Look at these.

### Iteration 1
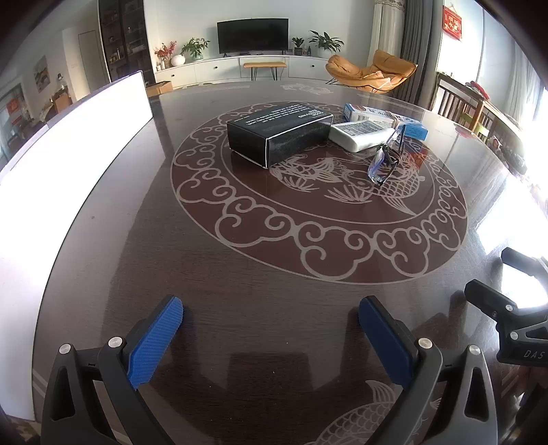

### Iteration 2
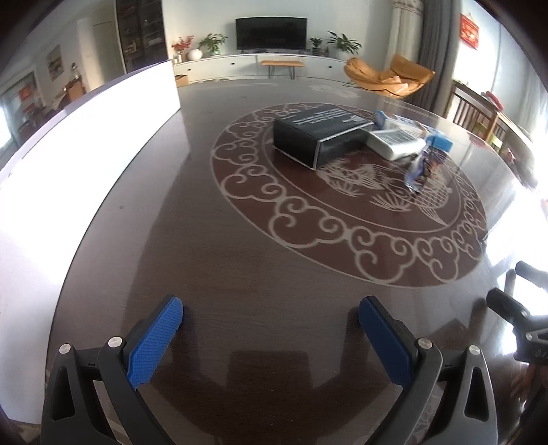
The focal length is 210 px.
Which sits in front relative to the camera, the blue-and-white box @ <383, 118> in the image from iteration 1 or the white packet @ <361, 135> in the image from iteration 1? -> white packet
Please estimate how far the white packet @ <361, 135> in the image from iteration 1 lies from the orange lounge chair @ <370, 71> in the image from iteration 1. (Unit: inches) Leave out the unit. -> 77.5
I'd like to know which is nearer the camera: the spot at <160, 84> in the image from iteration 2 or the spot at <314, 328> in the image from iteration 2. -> spot at <314, 328> in the image from iteration 2
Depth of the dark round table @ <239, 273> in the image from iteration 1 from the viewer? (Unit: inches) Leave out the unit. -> 5.0
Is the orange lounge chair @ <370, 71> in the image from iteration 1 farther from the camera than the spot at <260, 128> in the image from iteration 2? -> yep
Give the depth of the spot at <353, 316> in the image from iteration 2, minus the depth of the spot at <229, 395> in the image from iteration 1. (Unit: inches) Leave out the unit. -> 1.0
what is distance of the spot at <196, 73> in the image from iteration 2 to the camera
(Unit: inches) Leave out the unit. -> 81.4
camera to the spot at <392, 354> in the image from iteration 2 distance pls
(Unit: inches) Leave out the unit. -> 2.6
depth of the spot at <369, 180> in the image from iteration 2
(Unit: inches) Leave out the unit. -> 7.0
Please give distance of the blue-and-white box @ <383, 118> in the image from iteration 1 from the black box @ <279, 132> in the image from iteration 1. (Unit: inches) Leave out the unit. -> 7.8
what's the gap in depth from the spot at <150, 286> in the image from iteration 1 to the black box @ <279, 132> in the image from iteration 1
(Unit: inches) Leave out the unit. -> 1.9
